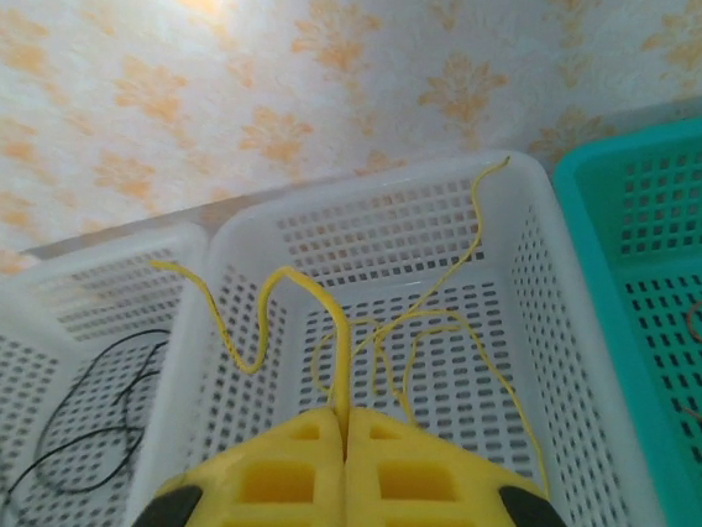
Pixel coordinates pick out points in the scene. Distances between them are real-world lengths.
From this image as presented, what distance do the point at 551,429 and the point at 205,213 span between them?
0.328 meters

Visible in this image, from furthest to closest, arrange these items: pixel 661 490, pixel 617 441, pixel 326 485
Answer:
pixel 617 441, pixel 661 490, pixel 326 485

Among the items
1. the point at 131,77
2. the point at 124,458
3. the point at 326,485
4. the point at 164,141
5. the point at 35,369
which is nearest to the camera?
the point at 326,485

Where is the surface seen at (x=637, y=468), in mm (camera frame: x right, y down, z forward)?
(122, 87, 207)

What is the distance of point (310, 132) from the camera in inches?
14.39

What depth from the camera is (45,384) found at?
0.482 m

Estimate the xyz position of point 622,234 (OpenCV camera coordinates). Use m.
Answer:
(0.200, -0.022, 0.355)

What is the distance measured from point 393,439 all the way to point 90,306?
1.585 feet

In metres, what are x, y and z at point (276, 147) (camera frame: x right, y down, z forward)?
(-0.059, -0.091, 0.378)

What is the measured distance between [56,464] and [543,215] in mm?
460

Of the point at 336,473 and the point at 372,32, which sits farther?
the point at 372,32

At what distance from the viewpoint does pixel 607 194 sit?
0.333 metres

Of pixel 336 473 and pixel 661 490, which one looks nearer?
pixel 336 473

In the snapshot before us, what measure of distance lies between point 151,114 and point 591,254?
32.0 centimetres

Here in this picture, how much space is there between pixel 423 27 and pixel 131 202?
29.4cm

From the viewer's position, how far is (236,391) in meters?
0.357

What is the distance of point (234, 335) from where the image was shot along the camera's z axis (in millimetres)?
374

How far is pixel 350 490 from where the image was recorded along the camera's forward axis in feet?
0.211

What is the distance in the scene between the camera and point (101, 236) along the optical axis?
47.3 cm

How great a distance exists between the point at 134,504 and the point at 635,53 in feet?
1.328

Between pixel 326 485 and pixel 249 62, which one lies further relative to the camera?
pixel 249 62

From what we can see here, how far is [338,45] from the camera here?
1.022 ft

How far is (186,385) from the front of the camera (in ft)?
1.047
